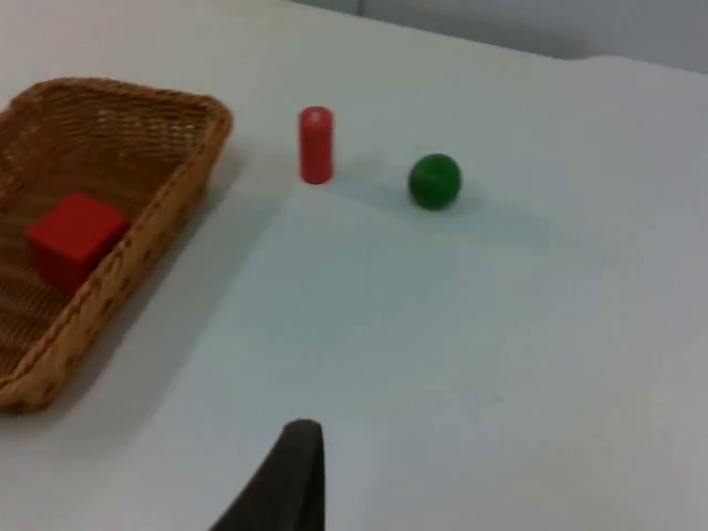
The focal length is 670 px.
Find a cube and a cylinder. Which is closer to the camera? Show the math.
Cube: pixel (76, 236), depth ~ 44.8 cm
Cylinder: pixel (315, 144), depth ~ 54.9 cm
Depths: 44.8 < 54.9
Closer: cube
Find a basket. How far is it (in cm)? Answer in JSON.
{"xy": [121, 95], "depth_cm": 56.7}
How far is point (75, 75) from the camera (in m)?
0.69
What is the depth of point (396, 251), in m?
0.53
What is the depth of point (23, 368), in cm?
37.9
